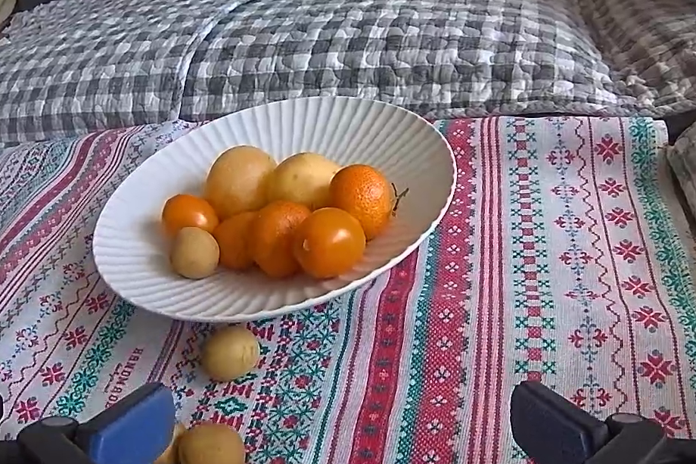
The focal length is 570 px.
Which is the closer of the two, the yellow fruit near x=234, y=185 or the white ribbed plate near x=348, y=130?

The yellow fruit.

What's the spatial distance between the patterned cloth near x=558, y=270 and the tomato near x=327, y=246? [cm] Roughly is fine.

~12 cm.

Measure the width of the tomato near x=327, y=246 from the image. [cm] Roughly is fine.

~3 cm.

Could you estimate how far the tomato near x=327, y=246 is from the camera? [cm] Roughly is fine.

~25 cm.

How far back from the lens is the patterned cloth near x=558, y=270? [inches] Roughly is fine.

~11 in.

